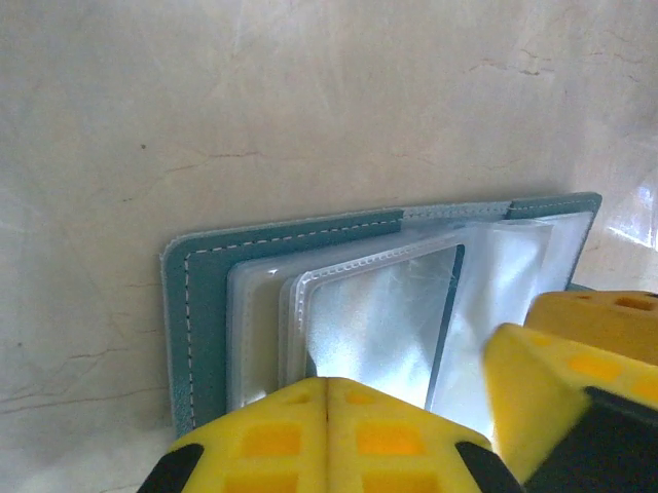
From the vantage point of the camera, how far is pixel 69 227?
0.06 metres

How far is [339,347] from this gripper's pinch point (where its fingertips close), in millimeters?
12

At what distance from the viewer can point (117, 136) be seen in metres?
0.06

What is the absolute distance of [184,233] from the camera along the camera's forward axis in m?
0.07

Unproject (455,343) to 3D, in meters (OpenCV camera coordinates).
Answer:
(0.043, 0.031, 0.132)

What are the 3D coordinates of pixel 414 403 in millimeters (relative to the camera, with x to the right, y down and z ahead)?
(30, 50, 130)

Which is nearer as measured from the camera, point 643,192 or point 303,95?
point 303,95

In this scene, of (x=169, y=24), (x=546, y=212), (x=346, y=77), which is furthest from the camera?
(x=546, y=212)

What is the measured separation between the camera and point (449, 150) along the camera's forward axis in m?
0.11

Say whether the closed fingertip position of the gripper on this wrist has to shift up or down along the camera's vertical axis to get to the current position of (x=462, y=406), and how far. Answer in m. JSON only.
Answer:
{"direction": "down", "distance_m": 0.026}

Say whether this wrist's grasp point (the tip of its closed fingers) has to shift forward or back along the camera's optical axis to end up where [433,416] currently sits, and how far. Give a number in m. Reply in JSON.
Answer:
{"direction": "back", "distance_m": 0.022}

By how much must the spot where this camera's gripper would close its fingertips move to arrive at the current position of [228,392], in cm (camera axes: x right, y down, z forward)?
(-2.0, -0.5, -1.0)

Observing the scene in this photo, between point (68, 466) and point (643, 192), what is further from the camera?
point (643, 192)

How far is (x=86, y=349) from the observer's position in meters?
0.07

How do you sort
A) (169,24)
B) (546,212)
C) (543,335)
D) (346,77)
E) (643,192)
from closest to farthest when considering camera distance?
1. (169,24)
2. (346,77)
3. (543,335)
4. (546,212)
5. (643,192)

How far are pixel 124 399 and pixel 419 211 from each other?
0.263ft

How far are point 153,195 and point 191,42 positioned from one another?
0.03m

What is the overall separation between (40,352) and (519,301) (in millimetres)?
143

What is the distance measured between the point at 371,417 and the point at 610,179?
0.556ft

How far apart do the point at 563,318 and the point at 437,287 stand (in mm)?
55

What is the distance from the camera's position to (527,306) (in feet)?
0.50

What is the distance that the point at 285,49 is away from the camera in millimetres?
71

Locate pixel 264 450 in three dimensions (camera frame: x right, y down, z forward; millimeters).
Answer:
(-10, 35, 69)

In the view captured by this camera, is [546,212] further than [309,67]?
Yes

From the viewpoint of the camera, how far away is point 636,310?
0.12 metres

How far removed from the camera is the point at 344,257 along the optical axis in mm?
86
